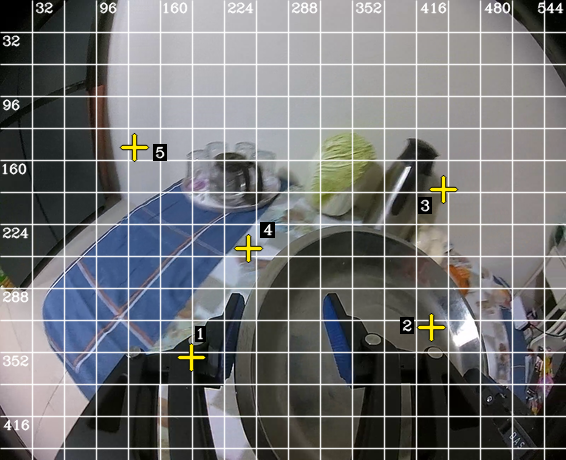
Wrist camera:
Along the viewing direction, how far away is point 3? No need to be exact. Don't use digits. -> Forty-eight centimetres.
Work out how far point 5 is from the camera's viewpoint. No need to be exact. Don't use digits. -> Eighty-two centimetres.
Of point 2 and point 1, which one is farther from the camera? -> Point 2.
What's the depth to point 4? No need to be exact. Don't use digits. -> Forty-two centimetres.
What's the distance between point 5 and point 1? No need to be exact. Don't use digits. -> One hundred sixteen centimetres.
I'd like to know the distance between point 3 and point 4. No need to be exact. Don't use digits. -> Fifty-five centimetres.
